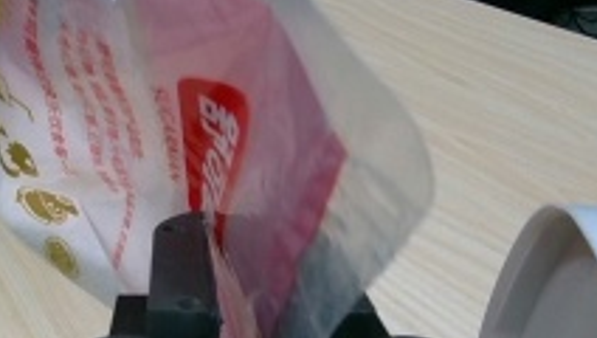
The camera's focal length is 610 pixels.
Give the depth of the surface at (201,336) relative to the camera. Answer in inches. 2.9
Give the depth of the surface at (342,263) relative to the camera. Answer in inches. 3.1
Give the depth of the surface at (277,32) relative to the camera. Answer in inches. 3.4
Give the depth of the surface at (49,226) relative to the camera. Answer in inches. 5.7
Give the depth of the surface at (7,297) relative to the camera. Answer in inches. 13.0
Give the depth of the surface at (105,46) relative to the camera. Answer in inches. 4.1
